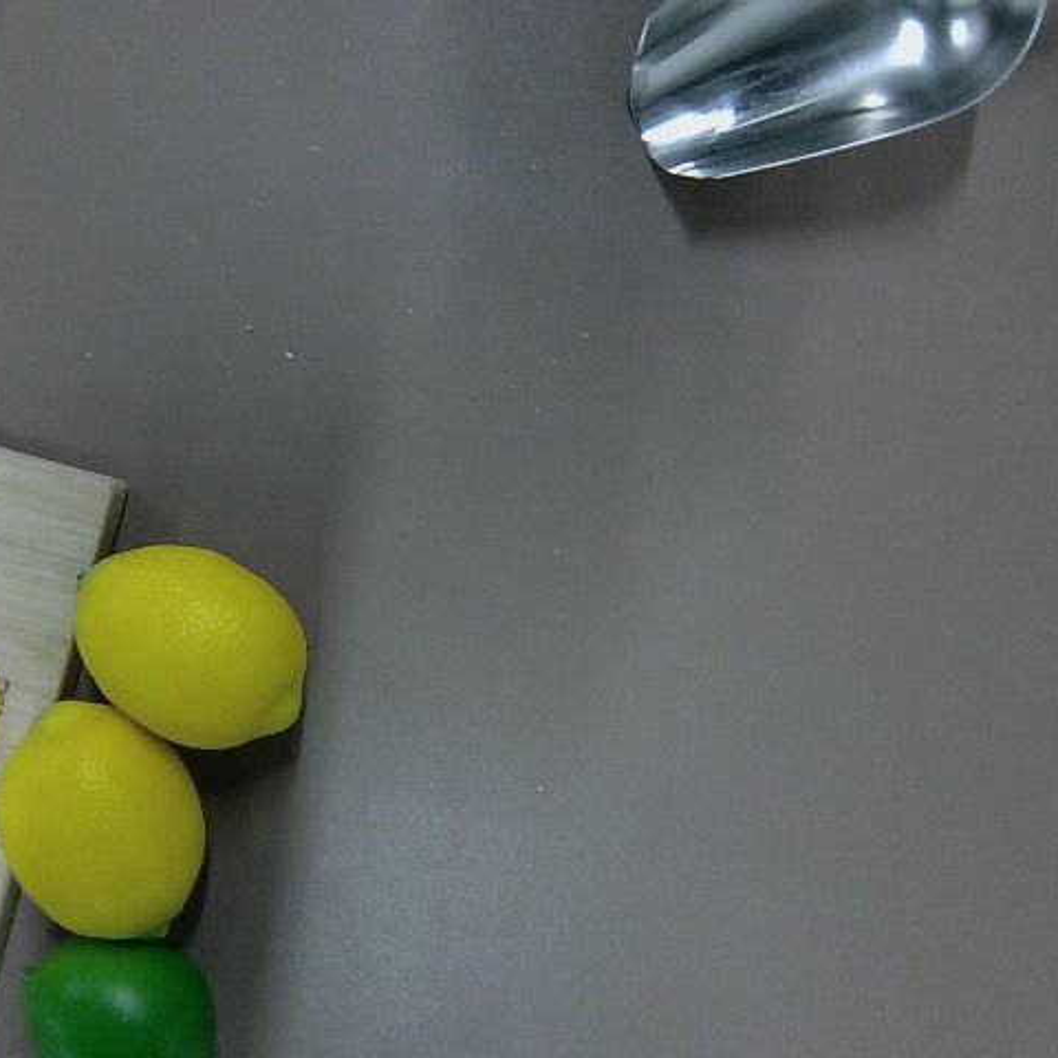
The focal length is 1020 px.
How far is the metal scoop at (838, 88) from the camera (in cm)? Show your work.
Real size ≈ 13.1 cm
Endpoints: (631, 88), (992, 88)
Apparent size = 992 - 631 = 361 px
Distance from the camera = focal length × real size / apparent size = 1020 × 13.1 / 361 = 37.0 cm
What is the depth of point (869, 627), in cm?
41.0
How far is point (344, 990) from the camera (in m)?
0.408
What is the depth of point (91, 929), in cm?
36.1
